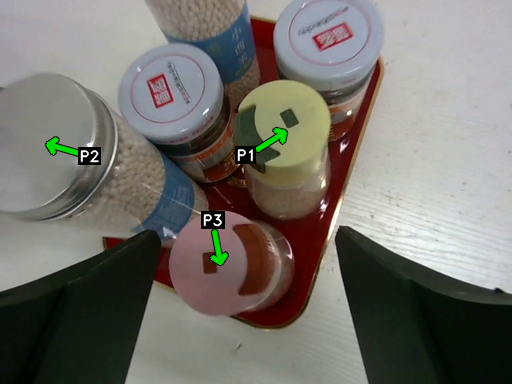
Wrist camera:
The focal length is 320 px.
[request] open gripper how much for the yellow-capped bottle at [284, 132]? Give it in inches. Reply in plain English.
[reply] Roughly 1.7 inches.
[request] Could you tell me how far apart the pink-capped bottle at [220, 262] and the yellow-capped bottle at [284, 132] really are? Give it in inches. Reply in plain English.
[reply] 2.6 inches or so.
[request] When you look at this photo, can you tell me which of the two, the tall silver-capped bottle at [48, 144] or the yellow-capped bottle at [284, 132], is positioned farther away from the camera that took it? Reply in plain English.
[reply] The yellow-capped bottle lies farther out.
